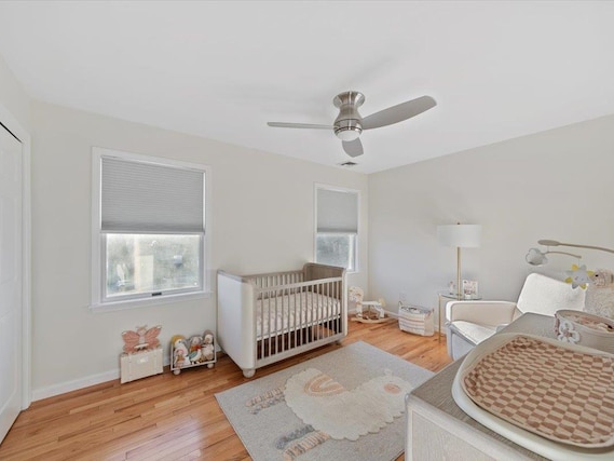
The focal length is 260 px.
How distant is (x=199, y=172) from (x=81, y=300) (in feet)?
5.05

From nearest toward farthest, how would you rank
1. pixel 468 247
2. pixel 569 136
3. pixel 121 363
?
pixel 121 363 → pixel 569 136 → pixel 468 247

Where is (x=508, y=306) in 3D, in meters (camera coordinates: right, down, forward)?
(1.89, 0.71, 2.55)

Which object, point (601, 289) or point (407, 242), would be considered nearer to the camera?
point (601, 289)

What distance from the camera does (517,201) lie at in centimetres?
287

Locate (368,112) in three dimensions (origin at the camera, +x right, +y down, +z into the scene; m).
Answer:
(0.50, -0.97, 2.17)

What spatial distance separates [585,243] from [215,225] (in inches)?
139

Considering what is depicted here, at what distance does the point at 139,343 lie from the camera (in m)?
2.29

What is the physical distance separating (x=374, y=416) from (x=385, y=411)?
0.33 ft

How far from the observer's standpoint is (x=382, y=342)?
10.2ft

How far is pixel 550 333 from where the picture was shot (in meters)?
1.24

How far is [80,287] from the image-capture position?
2081 mm

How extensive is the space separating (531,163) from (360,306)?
8.63 feet

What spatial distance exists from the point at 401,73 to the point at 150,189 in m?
2.30

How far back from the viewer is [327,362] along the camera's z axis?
2.60 metres

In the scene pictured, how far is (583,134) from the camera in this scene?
250cm

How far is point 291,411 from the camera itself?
1885mm

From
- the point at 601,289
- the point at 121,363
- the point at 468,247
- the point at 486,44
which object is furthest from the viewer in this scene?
the point at 468,247

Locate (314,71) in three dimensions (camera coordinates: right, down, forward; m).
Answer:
(0.04, -1.00, 1.65)

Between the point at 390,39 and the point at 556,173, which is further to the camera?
the point at 556,173

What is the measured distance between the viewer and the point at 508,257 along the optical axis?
115 inches

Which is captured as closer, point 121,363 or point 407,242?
point 121,363

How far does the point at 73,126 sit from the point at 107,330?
1.76 metres
